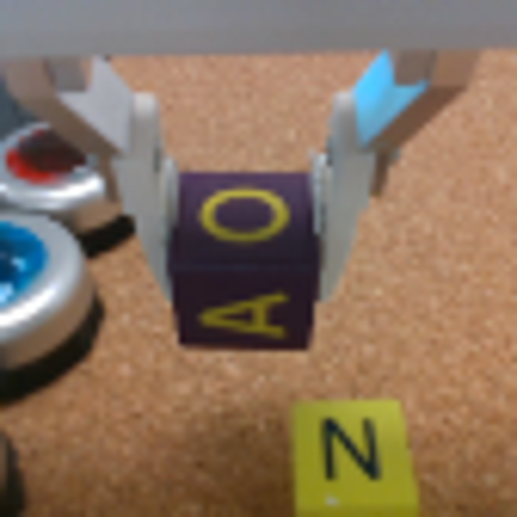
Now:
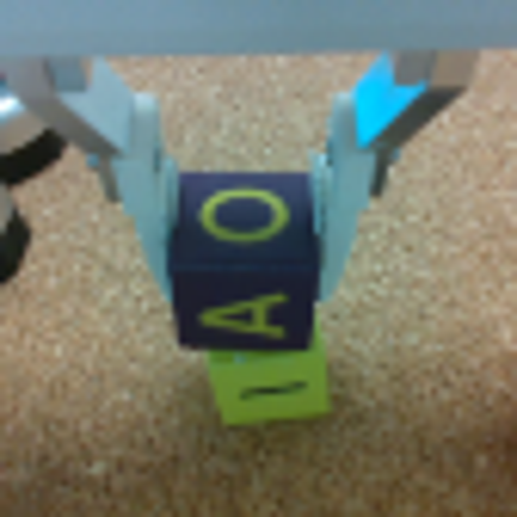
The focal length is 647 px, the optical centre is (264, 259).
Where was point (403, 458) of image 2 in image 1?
out of view
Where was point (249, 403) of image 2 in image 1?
out of view
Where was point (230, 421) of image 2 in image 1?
out of view
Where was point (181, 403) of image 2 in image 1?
out of view
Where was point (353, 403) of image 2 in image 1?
out of view
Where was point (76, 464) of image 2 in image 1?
out of view
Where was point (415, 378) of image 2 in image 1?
out of view
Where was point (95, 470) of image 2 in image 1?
out of view
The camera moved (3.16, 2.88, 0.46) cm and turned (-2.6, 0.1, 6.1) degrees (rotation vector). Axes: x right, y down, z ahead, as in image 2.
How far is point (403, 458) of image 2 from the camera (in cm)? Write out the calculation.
Match in image 1: out of view, so can't triangulate
Depth ≈ 19.1 cm
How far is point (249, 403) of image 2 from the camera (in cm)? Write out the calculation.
Match in image 1: out of view, so can't triangulate
Depth ≈ 19.5 cm
